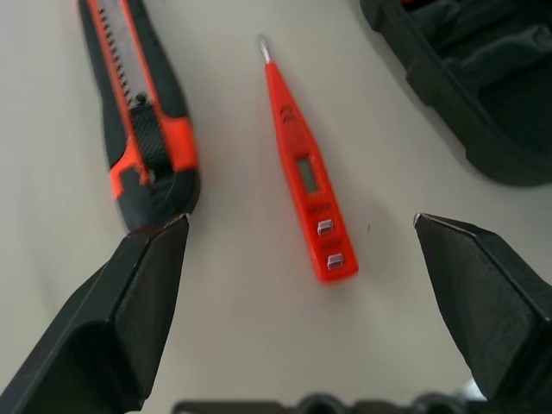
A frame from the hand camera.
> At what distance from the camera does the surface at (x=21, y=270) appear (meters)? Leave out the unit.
0.147
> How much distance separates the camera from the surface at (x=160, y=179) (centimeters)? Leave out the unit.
14.4
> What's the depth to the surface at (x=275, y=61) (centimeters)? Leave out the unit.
16.8
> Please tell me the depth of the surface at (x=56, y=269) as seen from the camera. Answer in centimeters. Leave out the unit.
14.7
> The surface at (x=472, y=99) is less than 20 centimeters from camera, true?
yes
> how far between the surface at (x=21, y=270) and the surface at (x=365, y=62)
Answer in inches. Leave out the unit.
7.3
